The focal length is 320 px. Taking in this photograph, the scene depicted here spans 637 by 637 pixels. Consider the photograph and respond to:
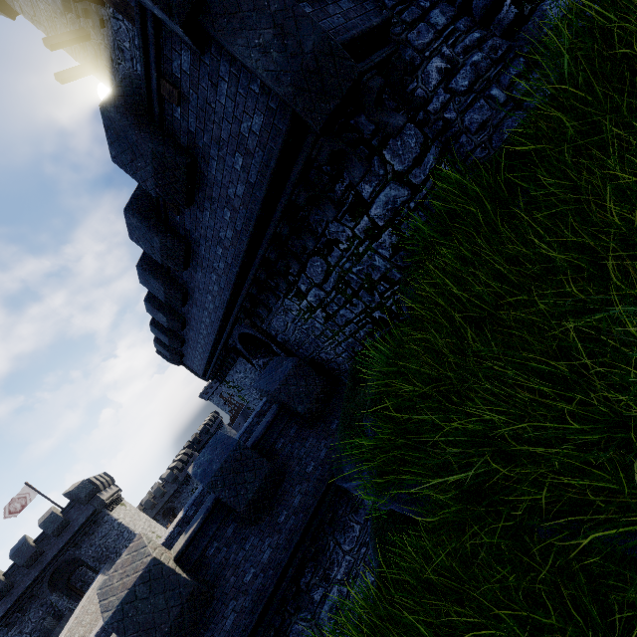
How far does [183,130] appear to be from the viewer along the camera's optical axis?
230 inches

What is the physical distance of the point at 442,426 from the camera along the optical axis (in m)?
2.87

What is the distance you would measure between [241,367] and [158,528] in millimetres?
33089

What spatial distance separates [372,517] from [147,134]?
8.76 m

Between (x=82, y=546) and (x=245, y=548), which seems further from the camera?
(x=82, y=546)

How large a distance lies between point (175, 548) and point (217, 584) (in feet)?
4.56

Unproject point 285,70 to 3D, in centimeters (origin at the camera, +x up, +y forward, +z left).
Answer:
(318, 407, 43)

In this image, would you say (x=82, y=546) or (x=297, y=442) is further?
(x=82, y=546)

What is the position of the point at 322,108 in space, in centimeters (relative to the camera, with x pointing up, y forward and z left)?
(281, 427, -6)

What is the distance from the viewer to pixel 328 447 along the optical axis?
10.2m

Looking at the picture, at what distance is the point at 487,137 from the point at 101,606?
1205 cm

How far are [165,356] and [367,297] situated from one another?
58.8 feet

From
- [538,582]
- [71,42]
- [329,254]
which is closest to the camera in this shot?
[538,582]

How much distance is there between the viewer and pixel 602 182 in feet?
8.36

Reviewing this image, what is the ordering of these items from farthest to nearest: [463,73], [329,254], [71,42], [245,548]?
[71,42] > [245,548] > [329,254] > [463,73]

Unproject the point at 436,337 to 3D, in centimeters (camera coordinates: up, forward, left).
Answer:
(-21, 344, -127)

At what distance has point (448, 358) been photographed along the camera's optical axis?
10.3 feet

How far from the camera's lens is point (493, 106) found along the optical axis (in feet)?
16.6

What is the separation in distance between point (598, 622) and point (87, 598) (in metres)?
30.7

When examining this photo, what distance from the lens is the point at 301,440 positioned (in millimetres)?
9914

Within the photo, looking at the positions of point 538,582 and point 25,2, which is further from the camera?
point 25,2

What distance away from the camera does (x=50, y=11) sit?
1230 cm

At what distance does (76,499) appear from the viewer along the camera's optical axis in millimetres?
28984
